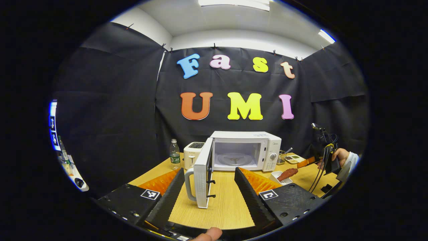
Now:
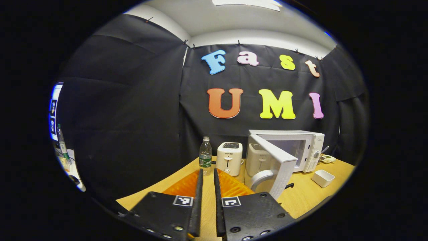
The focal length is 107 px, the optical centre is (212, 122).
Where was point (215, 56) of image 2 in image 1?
[189, 60]
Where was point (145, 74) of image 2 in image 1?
[125, 82]
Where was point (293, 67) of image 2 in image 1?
[265, 70]
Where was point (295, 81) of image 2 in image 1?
[266, 84]
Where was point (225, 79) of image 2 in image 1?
[197, 83]
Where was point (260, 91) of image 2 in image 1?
[229, 94]
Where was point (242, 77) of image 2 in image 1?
[213, 81]
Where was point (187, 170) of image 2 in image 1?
[162, 167]
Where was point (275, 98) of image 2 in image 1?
[243, 100]
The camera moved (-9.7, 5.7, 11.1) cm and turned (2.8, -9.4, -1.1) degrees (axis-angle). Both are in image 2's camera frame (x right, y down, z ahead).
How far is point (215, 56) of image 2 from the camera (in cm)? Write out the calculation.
Match in image 1: (189, 60)
Lens distortion: too large to triangulate
Estimated depth ≈ 92.5 cm
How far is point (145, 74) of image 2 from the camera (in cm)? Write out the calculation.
Match in image 1: (125, 82)
Lens distortion: too large to triangulate
Estimated depth ≈ 60.9 cm
